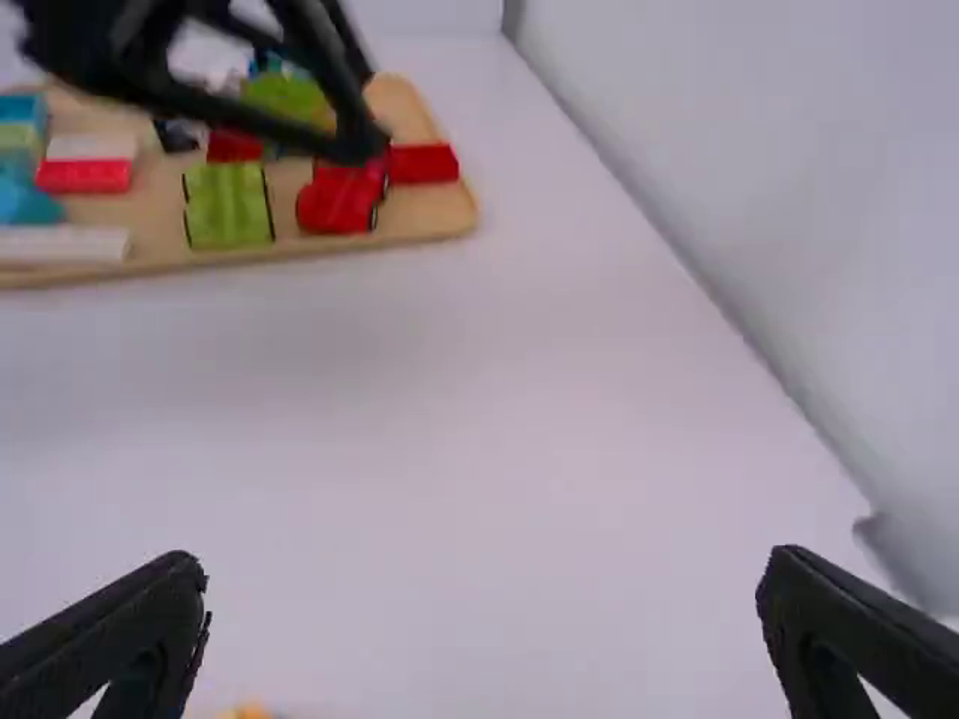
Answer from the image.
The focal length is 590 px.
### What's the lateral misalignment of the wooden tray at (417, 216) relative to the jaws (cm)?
5.8 to the left

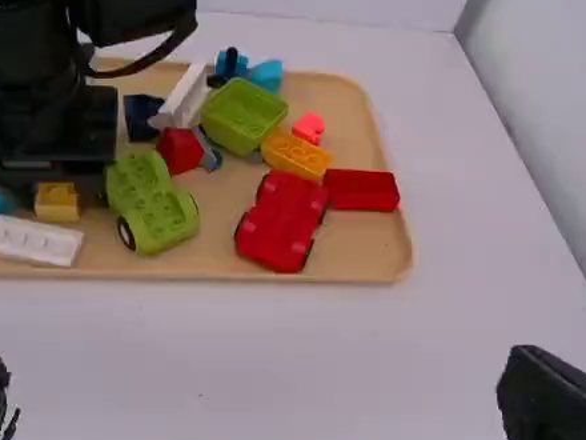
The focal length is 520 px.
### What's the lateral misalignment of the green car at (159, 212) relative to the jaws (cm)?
7.8 to the left

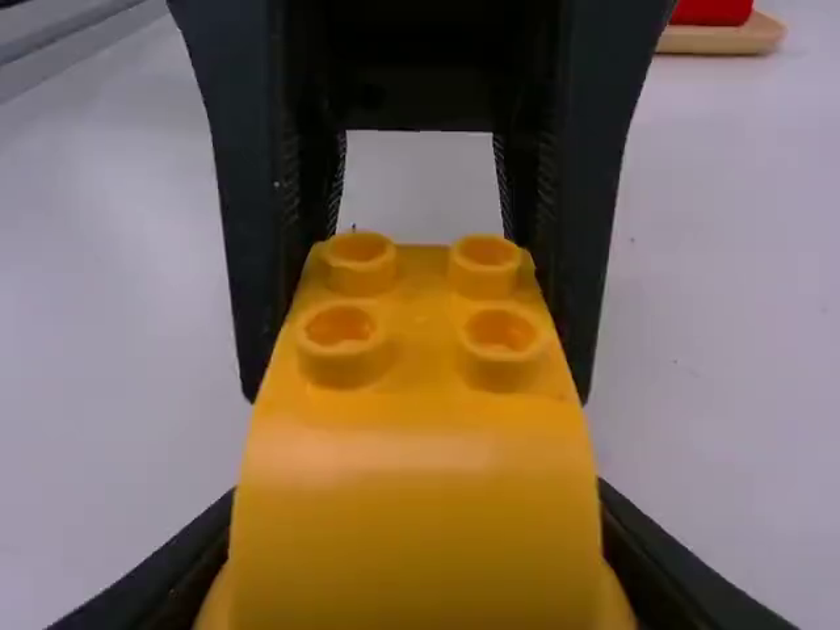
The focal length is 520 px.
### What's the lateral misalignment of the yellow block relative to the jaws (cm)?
0.1 to the left

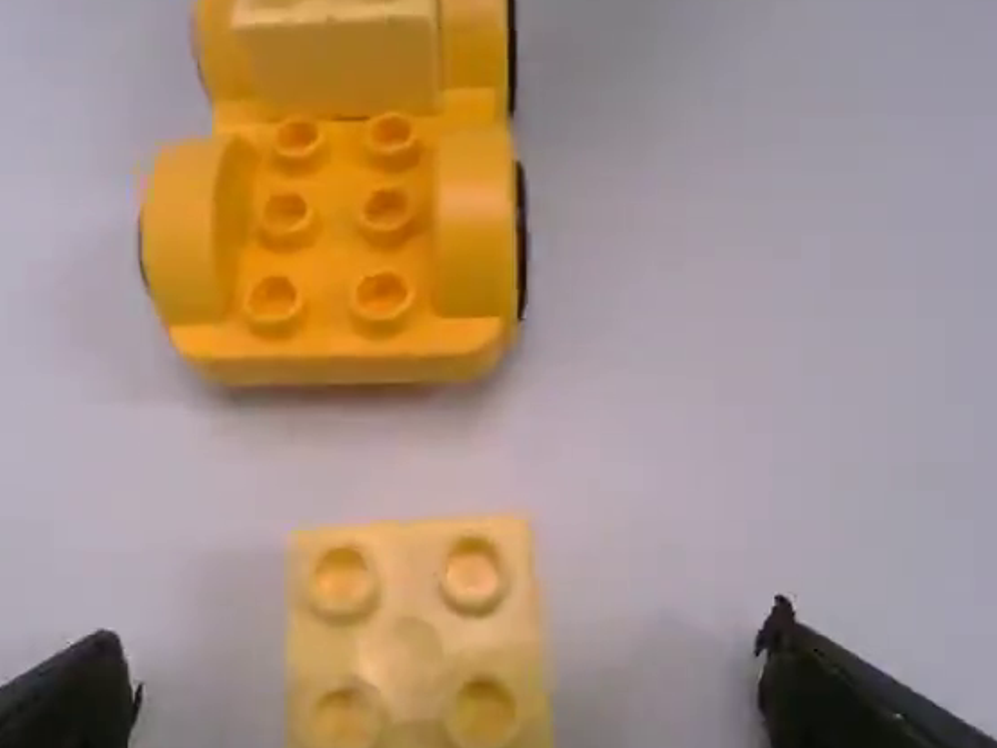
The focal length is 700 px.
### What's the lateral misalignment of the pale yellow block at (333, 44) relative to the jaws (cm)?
1.8 to the left

